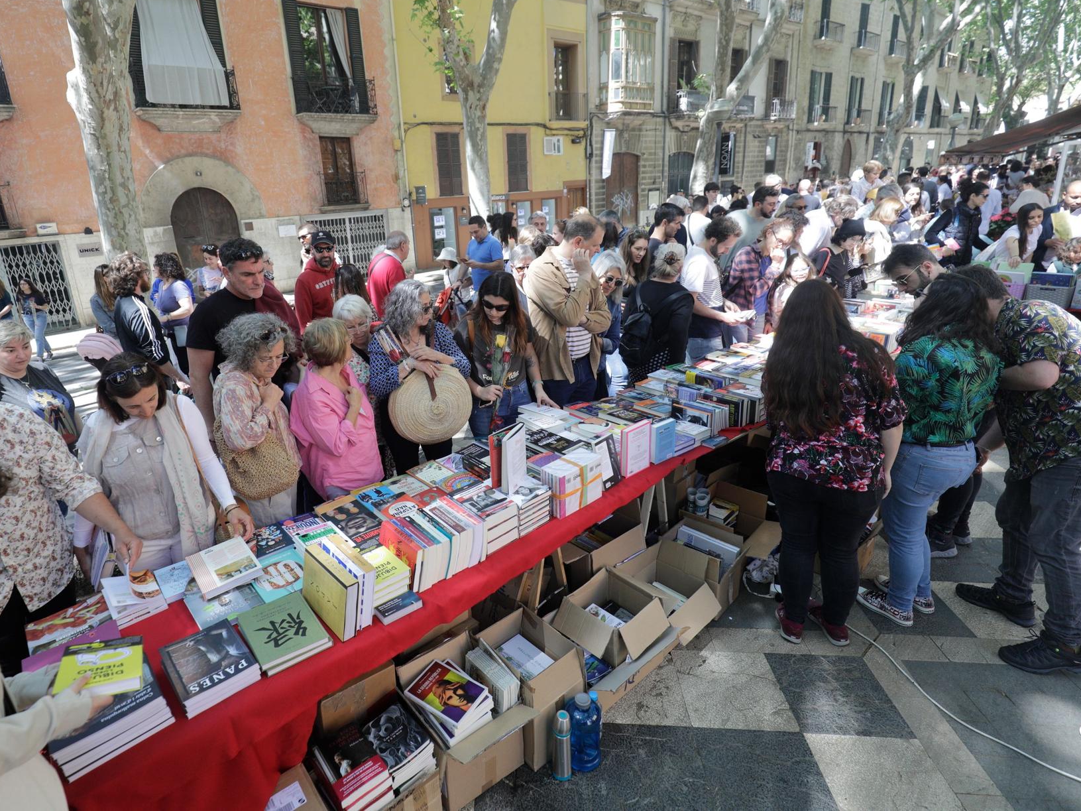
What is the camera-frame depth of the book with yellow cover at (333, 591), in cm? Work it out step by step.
Edges: (314, 542), (343, 641)
Physical size across the view ≈ 34.3 cm
Size in the image = √((343 − 314)² + (641 − 542)²) = 103 px
Focal length ≈ 570 px
Distance = focal length × physical size ÷ size in the image = 570 × 34.3 ÷ 103 = 189.8 cm
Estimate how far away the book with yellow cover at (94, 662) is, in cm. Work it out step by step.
Edges: (56, 673), (143, 665)
Physical size across the view ≈ 23.7 cm
Size in the image = √((143 − 56)² + (673 − 665)²) = 87 px
Distance = focal length × physical size ÷ size in the image = 570 × 23.7 ÷ 87 = 155.3 cm
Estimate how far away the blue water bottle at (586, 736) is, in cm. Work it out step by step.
Edges: (582, 692), (589, 771)
Physical size across the view ≈ 30.7 cm
Size in the image = √((589 − 582)² + (771 − 692)²) = 79 px
Distance = focal length × physical size ÷ size in the image = 570 × 30.7 ÷ 79 = 221.5 cm
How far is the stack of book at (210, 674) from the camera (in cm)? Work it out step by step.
Edges: (171, 684), (249, 648)
Physical size across the view ≈ 25.3 cm
Size in the image = √((249 − 171)² + (684 − 648)²) = 86 px
Distance = focal length × physical size ÷ size in the image = 570 × 25.3 ÷ 86 = 167.7 cm
